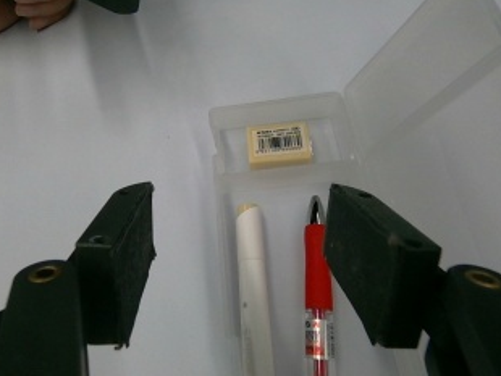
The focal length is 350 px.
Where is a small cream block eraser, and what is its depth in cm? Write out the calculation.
Pixel: (280, 146)
Edges: (247, 148), (310, 141)
Size in the image = √((310 − 247)² + (148 − 141)²) = 63 px
Real size ≈ 3.3 cm
Distance from the camera = focal length × real size ÷ size in the image = 350 × 3.3 ÷ 63 = 18.3 cm
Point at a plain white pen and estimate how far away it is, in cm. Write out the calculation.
Pixel: (254, 297)
Edges: (240, 291), (266, 289)
Size in the image = √((266 − 240)² + (291 − 289)²) = 26 px
Real size ≈ 1.1 cm
Distance from the camera = focal length × real size ÷ size in the image = 350 × 1.1 ÷ 26 = 14.8 cm
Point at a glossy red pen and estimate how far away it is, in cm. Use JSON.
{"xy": [317, 276], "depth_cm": 15.5}
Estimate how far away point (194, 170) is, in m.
0.20
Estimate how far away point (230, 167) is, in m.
0.20
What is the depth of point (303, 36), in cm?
23.5
